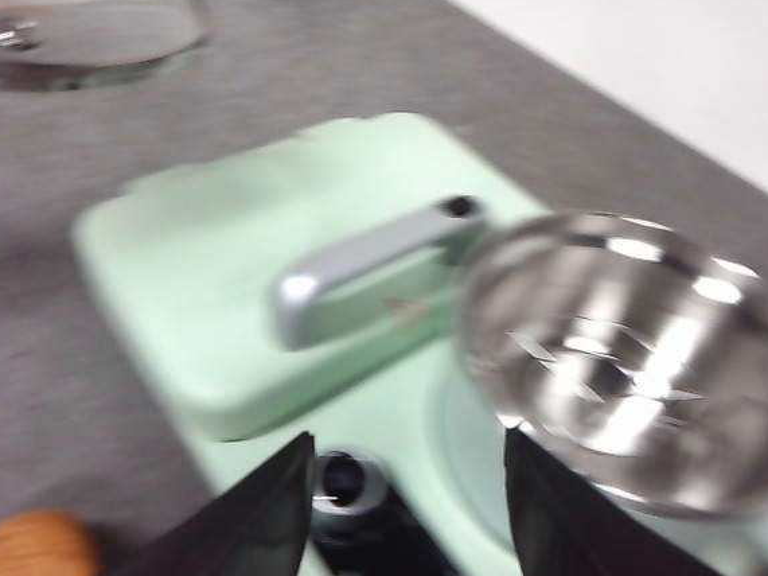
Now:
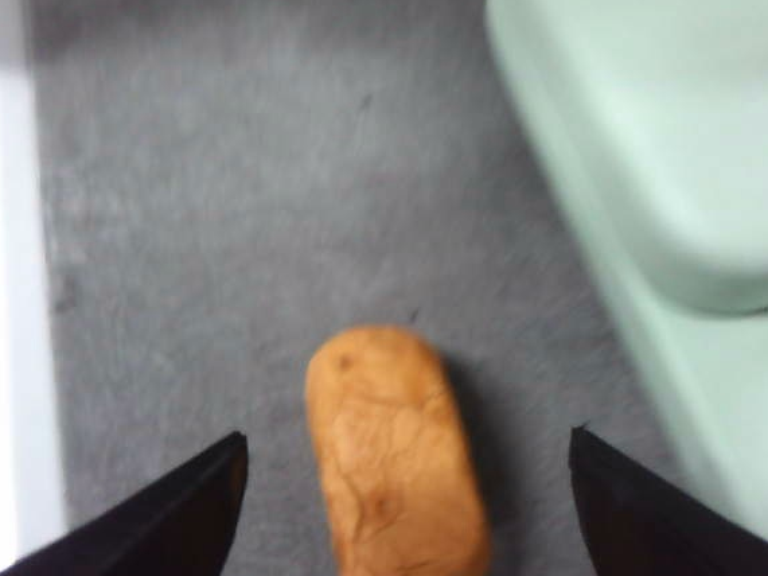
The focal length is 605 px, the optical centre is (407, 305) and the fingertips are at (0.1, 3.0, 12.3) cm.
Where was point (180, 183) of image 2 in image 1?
out of view
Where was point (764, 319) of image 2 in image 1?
[263, 441]
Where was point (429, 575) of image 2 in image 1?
out of view
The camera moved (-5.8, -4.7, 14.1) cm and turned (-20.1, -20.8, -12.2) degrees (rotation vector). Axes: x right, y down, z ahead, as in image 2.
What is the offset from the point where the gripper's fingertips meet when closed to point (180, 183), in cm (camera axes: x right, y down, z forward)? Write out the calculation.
Match in image 1: out of view, so can't triangulate
Depth ≈ 26.8 cm
Right of the camera = (x - centre x) · depth / focal length = (180 - 407) · 26.8 / 605 = -10.1 cm
Down from the camera = (y - centre y) · depth / focal length = (183 - 305) · 26.8 / 605 = -5.4 cm
Offset = (right, down, depth) - fingertips = (-10.1, -5.4, 26.8) - (0.1, 3.0, 12.3) = (-10.2, -8.4, 14.5) cm
Between the fingers? no
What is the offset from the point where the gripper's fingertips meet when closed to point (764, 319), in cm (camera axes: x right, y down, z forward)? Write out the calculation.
Match in image 1: (263, 441)
Lens distortion: small
Without the rotation = (263, 441) rotated by (20.1, 20.8, 12.2) degrees = (485, 216)
Disparity in x = 485 - 764 = -279 px
Pixels from centre = 485 - 407 = 78 px
Depth = (focal length · move right - pixels from centre · move ahead) / disparity = (605 · (-5.8) - 78 · 14.1) / (-279) = (-3509 - 1099.8) / (-279) = -4608.8 / (-279) = 16.5 cm
Right of the camera = (x - centre x) · depth / focal length = (764 - 407) · 16.5 / 605 = 9.7 cm
Down from the camera = (y - centre y) · depth / focal length = (319 - 305) · 16.5 / 605 = 0.4 cm
Offset = (right, down, depth) - fingertips = (9.7, 0.4, 16.5) - (0.1, 3.0, 12.3) = (9.6, -2.6, 4.2) cm
Between the fingers? no
